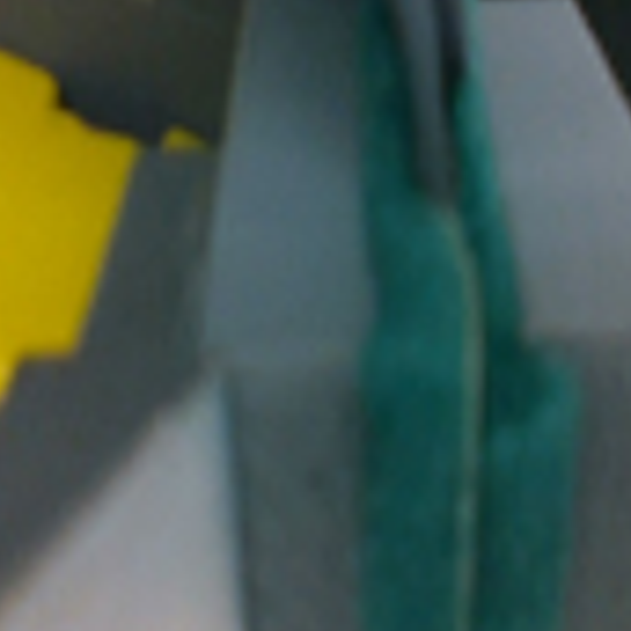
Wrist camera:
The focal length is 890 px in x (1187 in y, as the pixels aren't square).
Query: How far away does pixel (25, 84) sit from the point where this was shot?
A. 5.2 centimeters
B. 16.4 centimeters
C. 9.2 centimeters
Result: B.
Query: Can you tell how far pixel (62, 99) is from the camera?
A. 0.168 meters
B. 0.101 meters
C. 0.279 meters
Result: A.
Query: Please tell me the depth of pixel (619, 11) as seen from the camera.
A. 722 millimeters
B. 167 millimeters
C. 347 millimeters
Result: B.
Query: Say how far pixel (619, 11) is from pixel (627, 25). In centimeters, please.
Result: 0.3 centimeters
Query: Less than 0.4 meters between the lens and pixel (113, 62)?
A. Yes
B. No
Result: A.
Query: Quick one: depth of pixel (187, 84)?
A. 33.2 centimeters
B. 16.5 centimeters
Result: B.
